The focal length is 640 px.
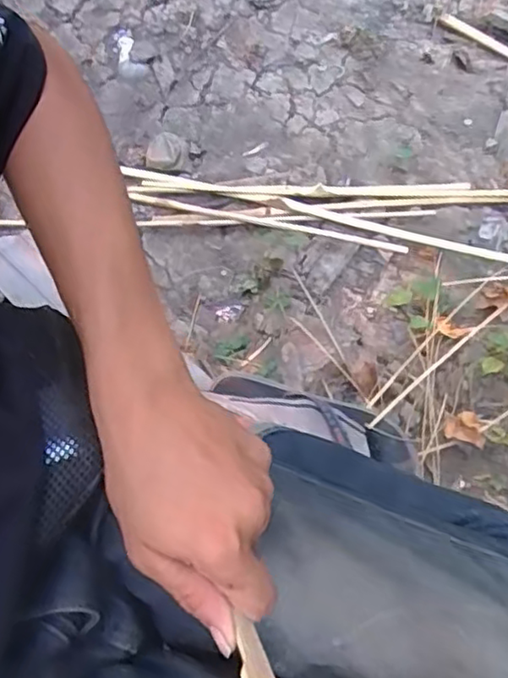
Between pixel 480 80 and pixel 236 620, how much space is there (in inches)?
38.20

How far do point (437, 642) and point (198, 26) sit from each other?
0.960 m

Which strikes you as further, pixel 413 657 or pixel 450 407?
pixel 450 407

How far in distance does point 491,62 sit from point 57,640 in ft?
3.401

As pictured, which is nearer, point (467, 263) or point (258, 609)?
point (258, 609)

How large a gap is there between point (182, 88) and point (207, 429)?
79.2 cm

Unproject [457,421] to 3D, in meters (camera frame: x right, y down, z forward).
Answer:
(0.255, 0.101, 0.821)

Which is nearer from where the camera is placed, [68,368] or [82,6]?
[68,368]

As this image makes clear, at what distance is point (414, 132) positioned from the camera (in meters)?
0.991

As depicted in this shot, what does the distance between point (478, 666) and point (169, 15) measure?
1013mm

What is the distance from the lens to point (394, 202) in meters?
0.927

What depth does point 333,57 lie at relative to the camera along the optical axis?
1016 mm

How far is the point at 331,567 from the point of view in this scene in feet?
1.298

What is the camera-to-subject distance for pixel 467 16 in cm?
105.2

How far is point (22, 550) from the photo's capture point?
37.6 centimetres

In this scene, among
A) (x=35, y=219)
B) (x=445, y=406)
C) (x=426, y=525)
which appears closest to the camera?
(x=35, y=219)

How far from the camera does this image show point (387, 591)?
1.280 feet

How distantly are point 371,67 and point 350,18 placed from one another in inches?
4.36

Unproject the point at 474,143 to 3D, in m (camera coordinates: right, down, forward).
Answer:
(0.343, -0.305, 0.979)

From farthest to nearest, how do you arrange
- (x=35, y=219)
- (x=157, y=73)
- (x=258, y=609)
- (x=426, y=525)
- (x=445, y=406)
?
(x=157, y=73), (x=445, y=406), (x=426, y=525), (x=35, y=219), (x=258, y=609)

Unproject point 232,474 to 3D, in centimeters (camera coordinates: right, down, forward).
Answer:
(-1.1, 6.8, 33.5)

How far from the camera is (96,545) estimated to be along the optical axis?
436 mm

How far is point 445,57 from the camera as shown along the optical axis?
1.036 metres
